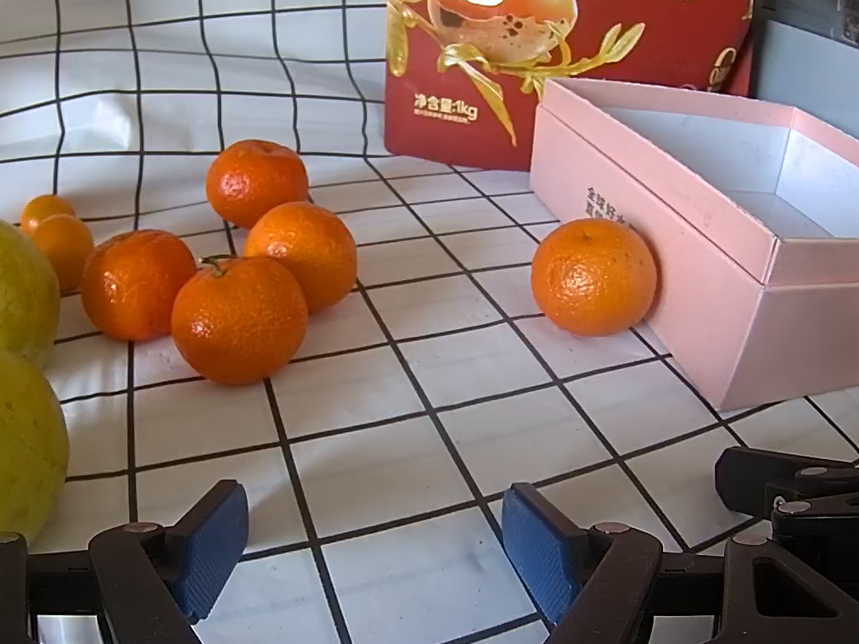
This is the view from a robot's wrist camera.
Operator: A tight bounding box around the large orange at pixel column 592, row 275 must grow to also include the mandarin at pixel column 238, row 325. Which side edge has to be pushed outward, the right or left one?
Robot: left
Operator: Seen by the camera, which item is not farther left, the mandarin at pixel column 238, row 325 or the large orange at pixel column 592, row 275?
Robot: the large orange
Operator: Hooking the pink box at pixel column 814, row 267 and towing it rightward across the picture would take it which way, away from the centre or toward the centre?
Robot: away from the centre
